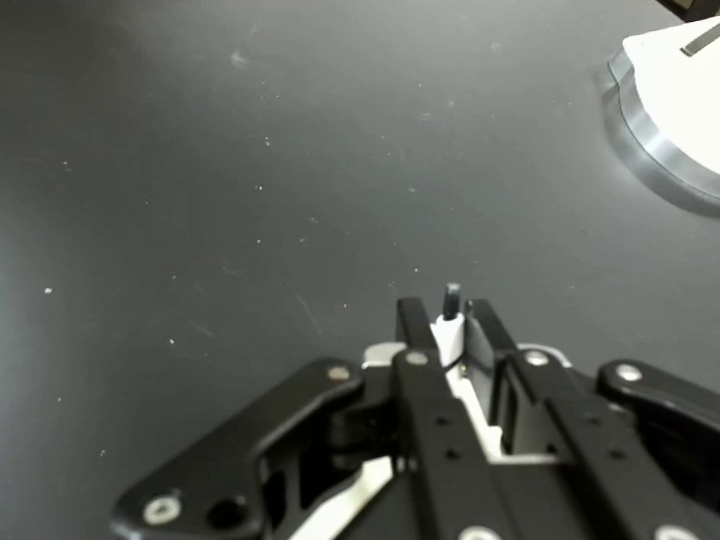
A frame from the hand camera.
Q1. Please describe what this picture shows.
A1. A black gripper holds a small white item with a dark tip above a dark, speckled surface, while a white object with a shiny grey curved edge is partly visible at the upper right.

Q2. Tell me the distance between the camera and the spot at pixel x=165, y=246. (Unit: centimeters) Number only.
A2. 27.4

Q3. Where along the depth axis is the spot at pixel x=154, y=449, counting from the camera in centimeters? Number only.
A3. 22.5

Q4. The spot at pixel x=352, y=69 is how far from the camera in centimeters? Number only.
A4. 38.2

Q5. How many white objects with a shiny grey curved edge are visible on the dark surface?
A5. One such object is visible.

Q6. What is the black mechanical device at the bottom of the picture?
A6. A robotic gripper.

